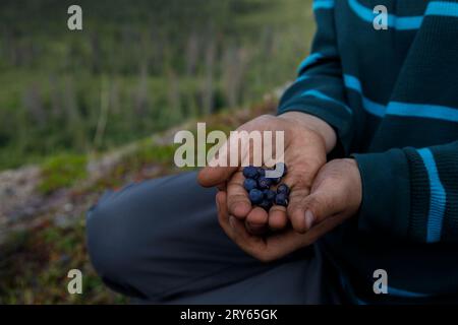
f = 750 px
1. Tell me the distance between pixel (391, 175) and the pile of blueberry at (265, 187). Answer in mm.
About 132 mm, straight-line.
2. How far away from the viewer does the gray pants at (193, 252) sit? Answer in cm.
That's 98.3 cm.
